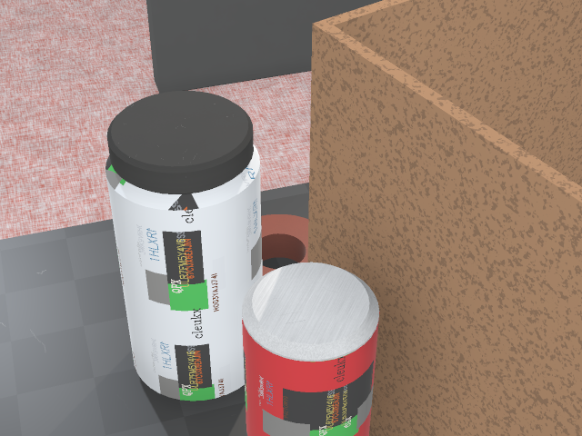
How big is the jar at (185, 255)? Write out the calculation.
Physical span: about 15.8 cm
Opposite edges: (180, 91), (190, 399)
Apparent span = sqrt((190 - 180)^2 + (399 - 91)^2) = 308 px
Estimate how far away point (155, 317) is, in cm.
45.7
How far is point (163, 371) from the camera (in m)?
0.481
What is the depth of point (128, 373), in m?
0.513
